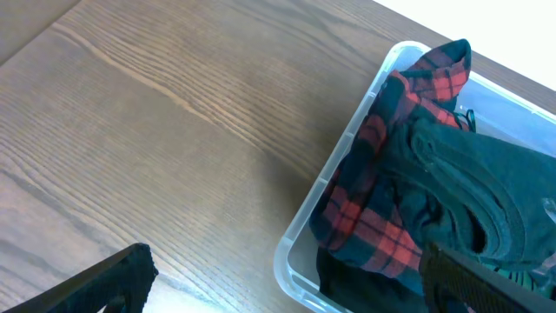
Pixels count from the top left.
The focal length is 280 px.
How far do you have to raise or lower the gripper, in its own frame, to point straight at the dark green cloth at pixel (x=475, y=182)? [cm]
3.7 cm down
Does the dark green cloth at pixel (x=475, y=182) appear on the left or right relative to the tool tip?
right
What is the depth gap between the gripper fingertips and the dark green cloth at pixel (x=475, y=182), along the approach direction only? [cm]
11.1 cm
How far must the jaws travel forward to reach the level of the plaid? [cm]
11.5 cm
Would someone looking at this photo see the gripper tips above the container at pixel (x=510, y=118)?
no
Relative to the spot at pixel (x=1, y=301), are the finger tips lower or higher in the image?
higher
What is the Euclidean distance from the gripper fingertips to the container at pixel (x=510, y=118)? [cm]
32.4 cm
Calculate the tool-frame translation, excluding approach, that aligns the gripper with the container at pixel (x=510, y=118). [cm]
24.3 cm right and 2.1 cm down
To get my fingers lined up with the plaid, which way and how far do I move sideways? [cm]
6.6 cm right
